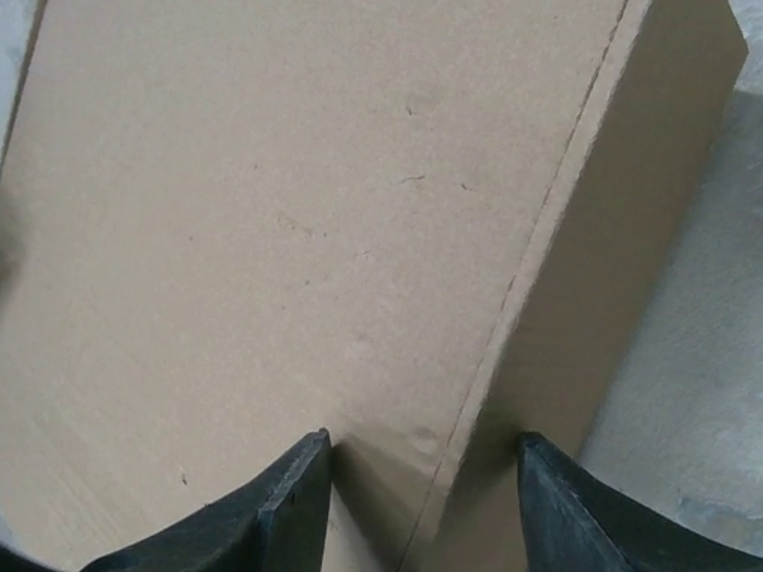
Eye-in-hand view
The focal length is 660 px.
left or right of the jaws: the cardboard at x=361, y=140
Left
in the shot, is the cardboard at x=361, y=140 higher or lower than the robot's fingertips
Higher
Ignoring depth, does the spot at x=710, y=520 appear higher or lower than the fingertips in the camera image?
Lower
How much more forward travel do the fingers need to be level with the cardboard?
About 0.055 meters
